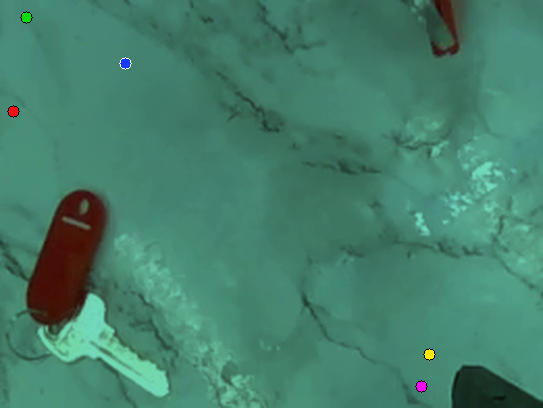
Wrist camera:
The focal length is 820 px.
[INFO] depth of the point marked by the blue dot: 29 cm.
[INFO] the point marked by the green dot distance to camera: 31 cm.
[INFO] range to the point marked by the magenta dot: 24 cm.
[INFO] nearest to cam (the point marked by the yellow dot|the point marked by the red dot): The point marked by the yellow dot.
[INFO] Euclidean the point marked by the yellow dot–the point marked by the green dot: 19 cm.
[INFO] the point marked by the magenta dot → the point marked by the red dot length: 18 cm.
